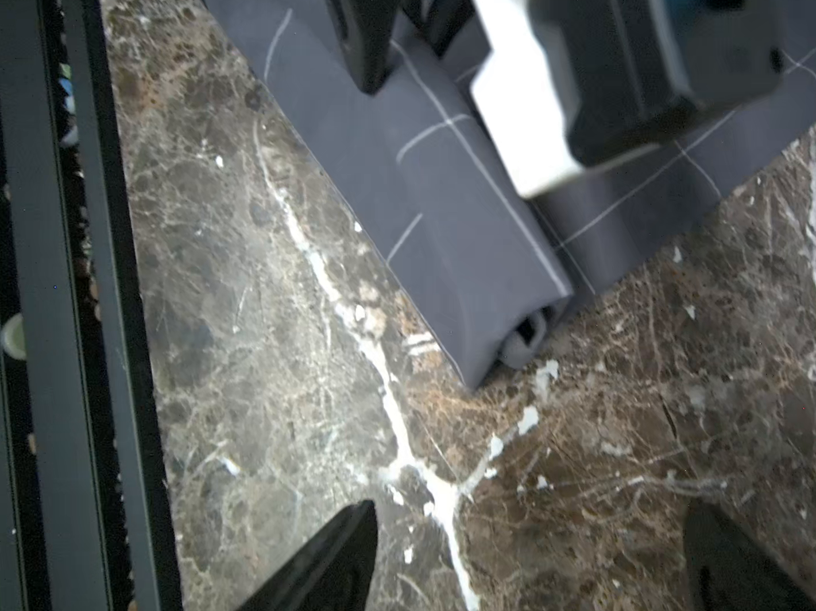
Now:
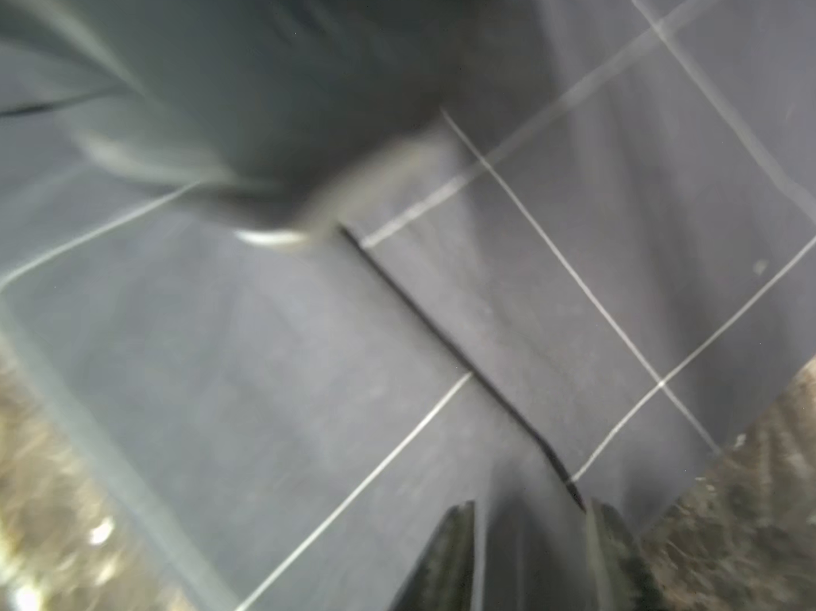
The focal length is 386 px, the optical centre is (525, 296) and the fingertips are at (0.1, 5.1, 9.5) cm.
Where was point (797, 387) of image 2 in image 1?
[789, 170]
